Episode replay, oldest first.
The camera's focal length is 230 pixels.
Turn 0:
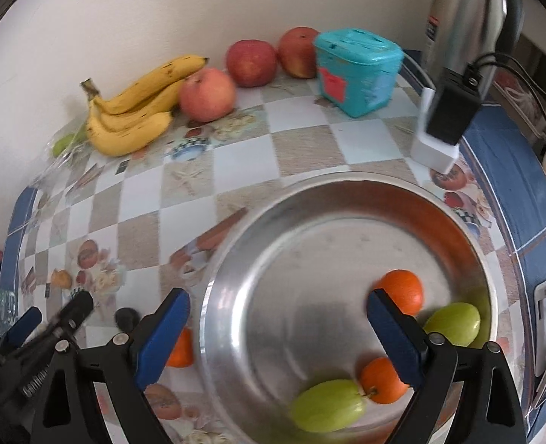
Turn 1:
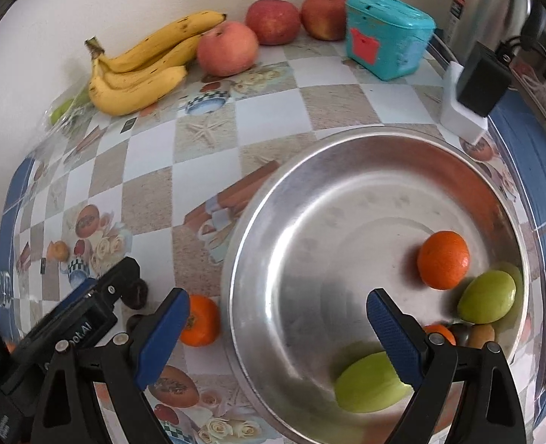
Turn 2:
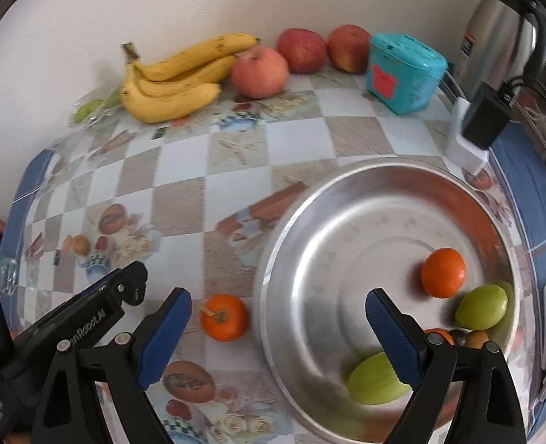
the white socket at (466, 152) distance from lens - 7.1 in
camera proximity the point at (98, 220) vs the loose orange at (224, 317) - The loose orange at (224, 317)
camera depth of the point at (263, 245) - 7.7 in
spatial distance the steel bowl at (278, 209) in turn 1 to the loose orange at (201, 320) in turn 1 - 3.4 in
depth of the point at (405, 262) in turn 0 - 6.6 in
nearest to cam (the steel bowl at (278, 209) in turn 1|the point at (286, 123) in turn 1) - The steel bowl at (278, 209) in turn 1
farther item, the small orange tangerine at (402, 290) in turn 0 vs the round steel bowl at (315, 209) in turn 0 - The round steel bowl
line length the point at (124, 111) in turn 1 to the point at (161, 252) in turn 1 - 8.2 in
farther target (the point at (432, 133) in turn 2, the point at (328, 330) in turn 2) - The point at (432, 133) in turn 2
